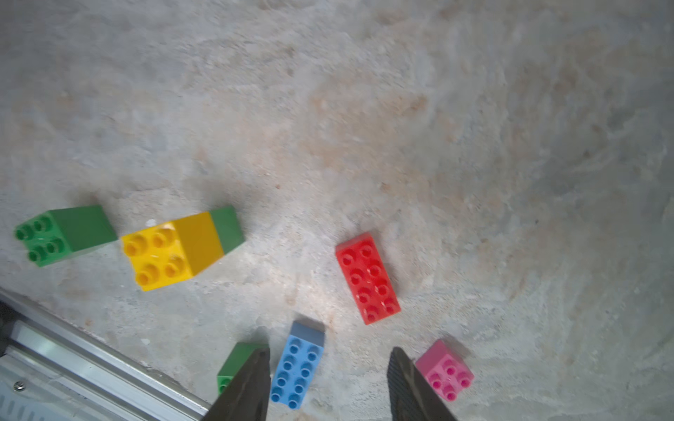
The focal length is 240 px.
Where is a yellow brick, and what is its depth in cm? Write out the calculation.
Pixel: (171, 250)
Opposite edges: (164, 223), (182, 280)
Size in pixels = √((182 − 164)² + (280 − 223)²) = 60 px
True size ≈ 3.2 cm
Distance = focal length × true size / size in pixels = 240 × 3.2 / 60 = 12.8 cm
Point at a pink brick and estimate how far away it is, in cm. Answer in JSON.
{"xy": [443, 369], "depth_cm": 20.0}
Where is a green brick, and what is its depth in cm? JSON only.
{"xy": [61, 234], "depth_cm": 17.5}
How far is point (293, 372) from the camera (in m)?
0.208
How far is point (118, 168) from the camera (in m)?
0.203
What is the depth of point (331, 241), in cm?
20.6
